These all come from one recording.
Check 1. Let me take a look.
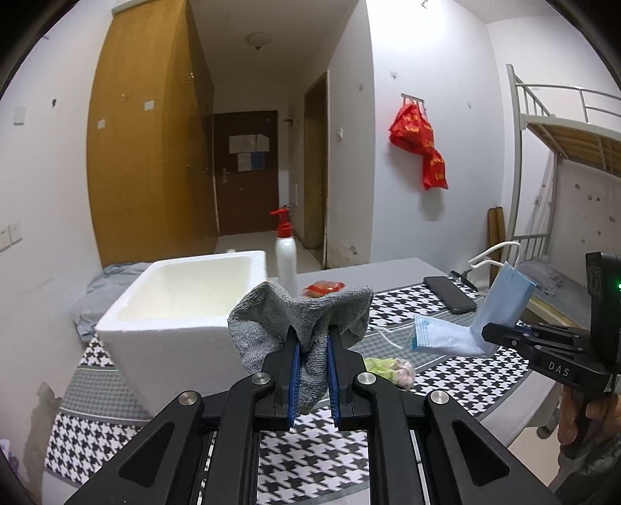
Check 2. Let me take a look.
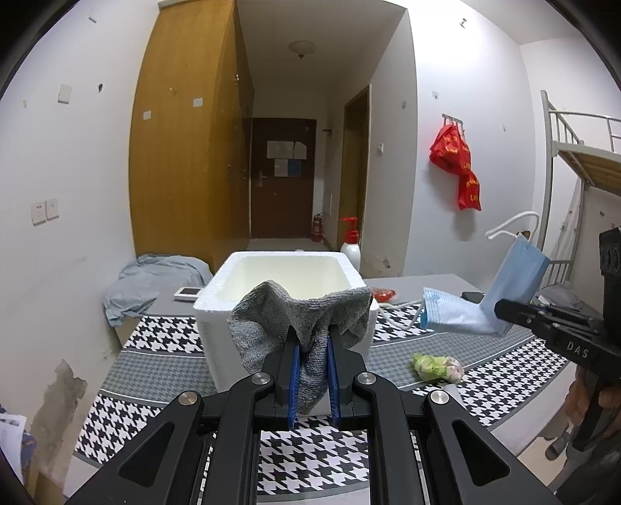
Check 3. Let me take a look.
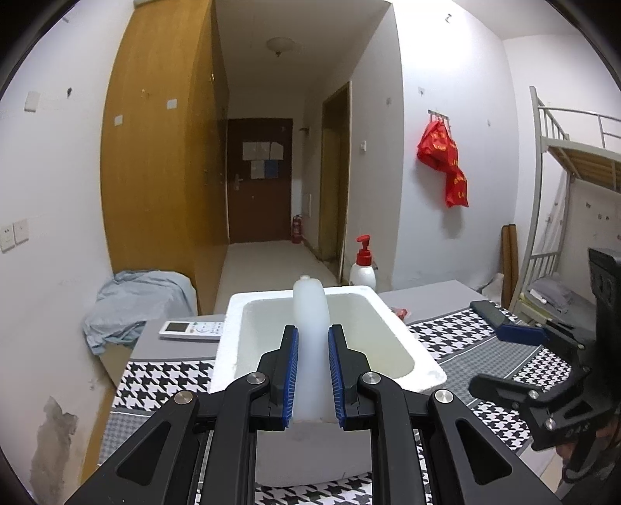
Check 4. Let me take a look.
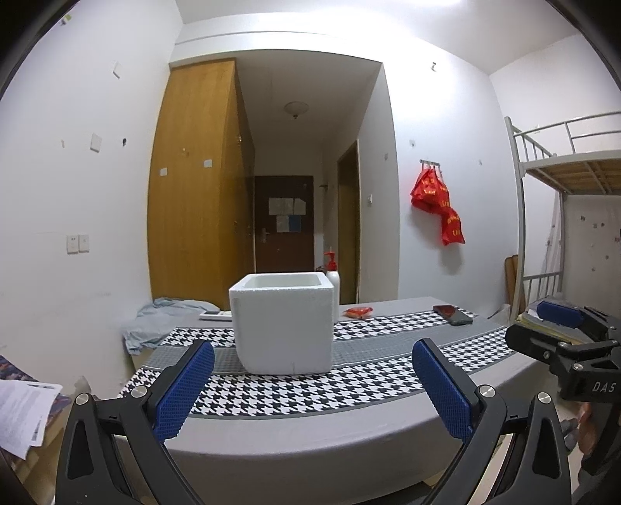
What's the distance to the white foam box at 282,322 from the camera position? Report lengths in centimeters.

38.7

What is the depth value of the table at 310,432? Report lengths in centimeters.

26.1

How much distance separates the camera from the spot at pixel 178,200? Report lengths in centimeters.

146.4

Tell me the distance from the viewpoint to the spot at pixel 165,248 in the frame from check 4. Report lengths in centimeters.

149.7

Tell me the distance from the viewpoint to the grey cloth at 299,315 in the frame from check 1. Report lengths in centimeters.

10.8

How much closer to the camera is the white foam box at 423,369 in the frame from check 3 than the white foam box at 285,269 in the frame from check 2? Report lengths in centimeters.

19.7

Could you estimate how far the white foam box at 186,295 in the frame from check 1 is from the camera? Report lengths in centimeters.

31.5

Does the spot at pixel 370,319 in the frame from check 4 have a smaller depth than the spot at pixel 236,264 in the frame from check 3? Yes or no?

yes

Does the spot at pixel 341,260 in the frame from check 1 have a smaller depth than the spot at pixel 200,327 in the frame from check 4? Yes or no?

no

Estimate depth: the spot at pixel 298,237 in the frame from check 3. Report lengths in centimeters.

385.1

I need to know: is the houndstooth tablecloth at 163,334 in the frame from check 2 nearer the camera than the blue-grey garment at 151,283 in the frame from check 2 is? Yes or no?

yes

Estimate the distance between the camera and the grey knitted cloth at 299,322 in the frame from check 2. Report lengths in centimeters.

10.8

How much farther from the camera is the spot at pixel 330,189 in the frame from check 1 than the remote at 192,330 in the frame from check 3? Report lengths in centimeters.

167.5

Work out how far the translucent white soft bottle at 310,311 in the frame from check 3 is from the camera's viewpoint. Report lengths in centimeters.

14.0

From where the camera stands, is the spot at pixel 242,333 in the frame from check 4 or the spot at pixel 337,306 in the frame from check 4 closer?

spot at pixel 242,333 in the frame from check 4

